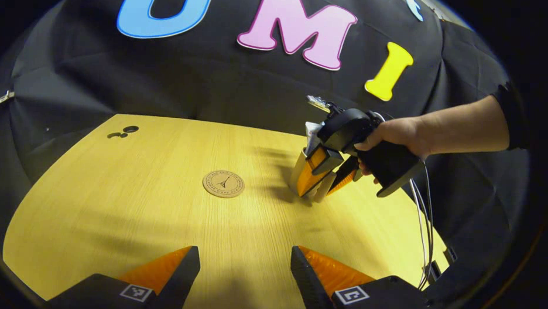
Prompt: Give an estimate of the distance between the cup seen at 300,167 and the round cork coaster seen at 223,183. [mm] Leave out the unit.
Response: 167

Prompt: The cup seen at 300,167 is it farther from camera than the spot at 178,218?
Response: yep

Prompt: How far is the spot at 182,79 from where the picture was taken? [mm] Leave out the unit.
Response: 484

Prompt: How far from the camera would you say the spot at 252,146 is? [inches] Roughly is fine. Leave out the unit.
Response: 21

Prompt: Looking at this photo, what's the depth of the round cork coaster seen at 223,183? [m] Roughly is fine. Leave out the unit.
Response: 0.37

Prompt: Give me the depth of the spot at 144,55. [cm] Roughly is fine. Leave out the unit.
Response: 39

